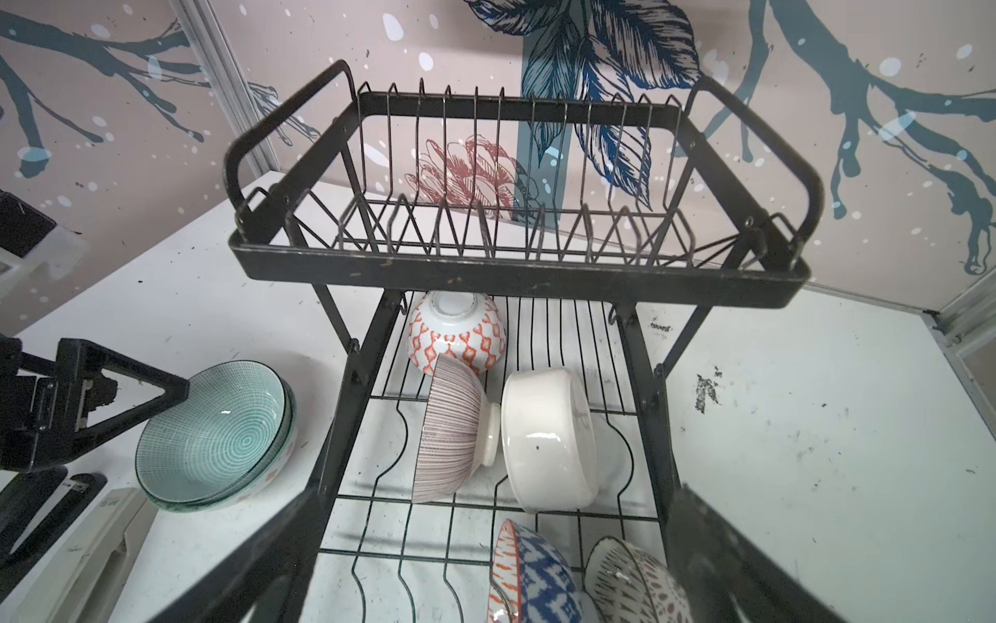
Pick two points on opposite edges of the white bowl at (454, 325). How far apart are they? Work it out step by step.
Real size ~ 10.5 cm
Edge pixels: (407, 333), (505, 333)
Size in pixels = 505 - 407 = 98 px
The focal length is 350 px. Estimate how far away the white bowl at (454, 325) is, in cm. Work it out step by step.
Depth = focal length * real size / size in pixels = 350 * 10.5 / 98 = 37.5 cm
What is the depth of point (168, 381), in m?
0.257
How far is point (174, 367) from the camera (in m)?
0.412
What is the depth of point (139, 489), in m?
0.301
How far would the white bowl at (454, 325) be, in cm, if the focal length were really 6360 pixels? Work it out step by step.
Depth = focal length * real size / size in pixels = 6360 * 10.5 / 98 = 681.4 cm
